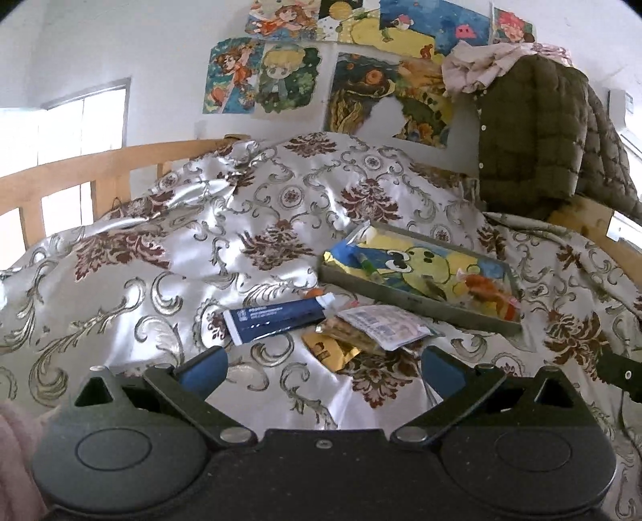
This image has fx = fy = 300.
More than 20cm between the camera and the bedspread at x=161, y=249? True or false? True.
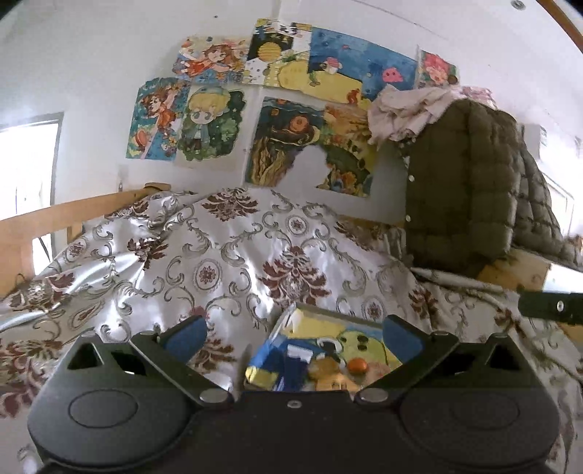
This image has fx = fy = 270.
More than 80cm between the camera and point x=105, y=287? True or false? False.
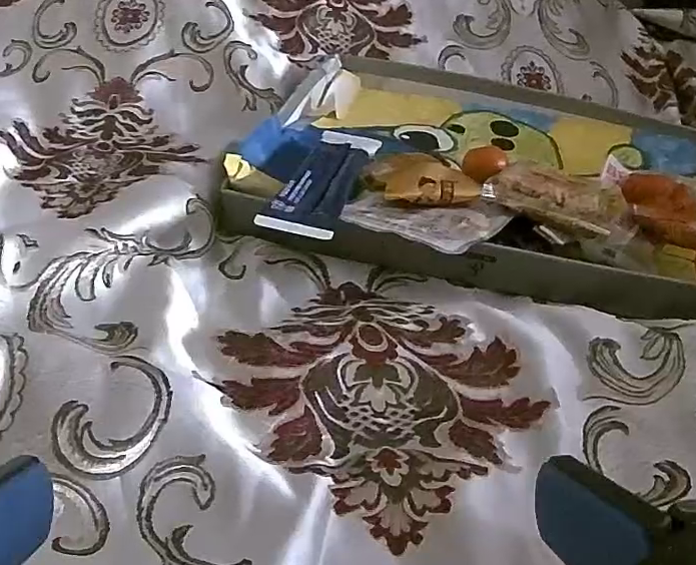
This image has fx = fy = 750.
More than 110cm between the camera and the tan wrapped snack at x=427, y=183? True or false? False.
